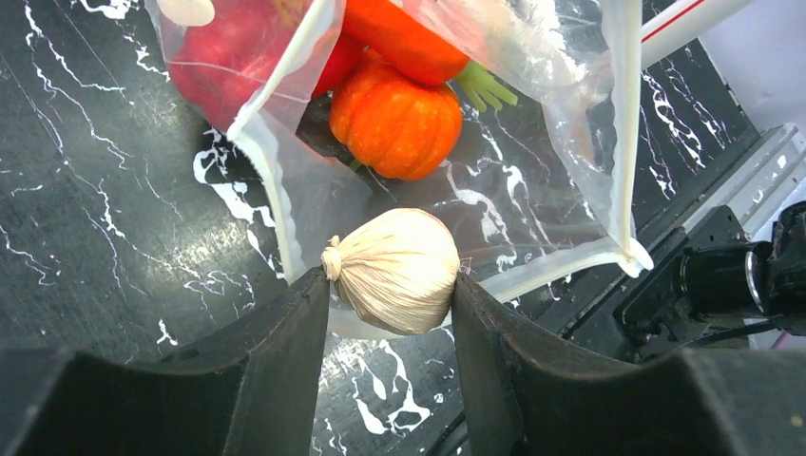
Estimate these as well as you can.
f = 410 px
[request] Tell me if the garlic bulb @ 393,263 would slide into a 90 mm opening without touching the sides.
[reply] Yes
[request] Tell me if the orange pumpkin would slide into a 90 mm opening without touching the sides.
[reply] Yes
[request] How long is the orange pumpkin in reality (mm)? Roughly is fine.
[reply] 75 mm
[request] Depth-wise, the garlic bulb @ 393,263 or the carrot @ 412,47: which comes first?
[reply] The garlic bulb
